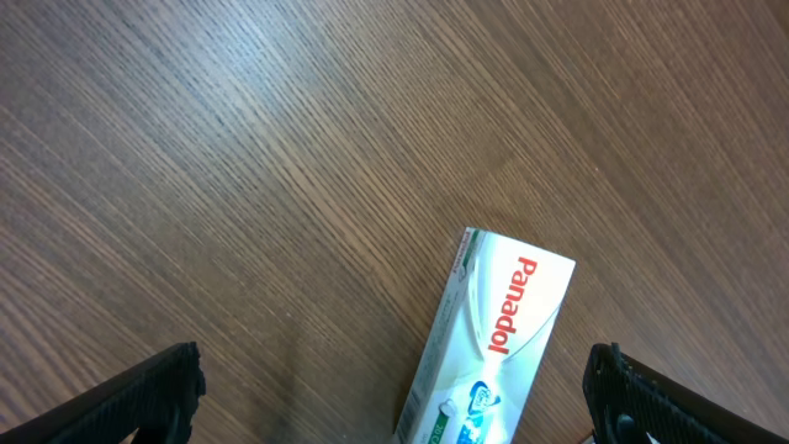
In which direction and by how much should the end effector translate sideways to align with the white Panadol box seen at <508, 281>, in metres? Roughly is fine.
right: 0.05 m
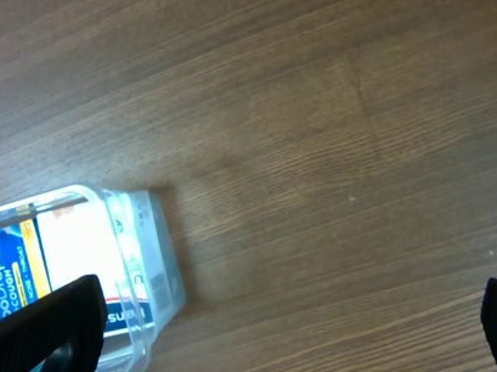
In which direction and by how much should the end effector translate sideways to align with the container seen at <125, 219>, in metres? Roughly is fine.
left: 0.14 m
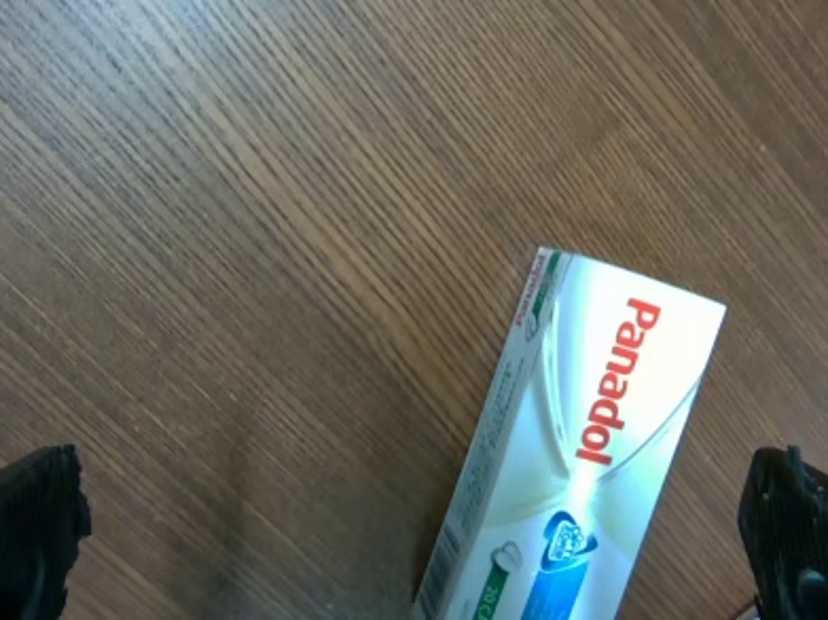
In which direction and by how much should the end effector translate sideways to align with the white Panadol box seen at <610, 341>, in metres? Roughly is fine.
right: 0.05 m
